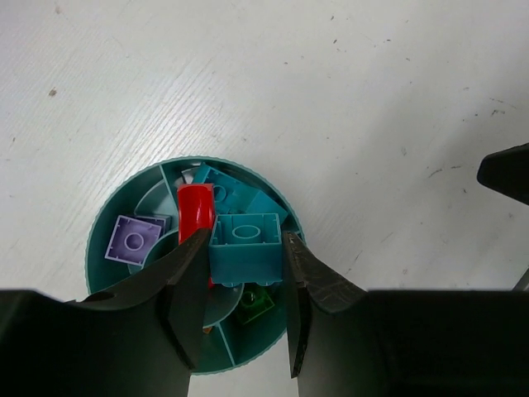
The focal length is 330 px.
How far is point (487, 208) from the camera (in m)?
0.33
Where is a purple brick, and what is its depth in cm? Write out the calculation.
Location: (135, 236)
Edge pixels: (128, 263), (140, 220)
Size in pixels = √((140 − 128)² + (263 − 220)²) = 45 px
Physical size ≈ 3.2 cm
Depth = focal length × physical size ÷ size in pixels = 330 × 3.2 ÷ 45 = 23.5 cm
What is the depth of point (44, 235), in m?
0.30
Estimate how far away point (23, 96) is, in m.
0.29
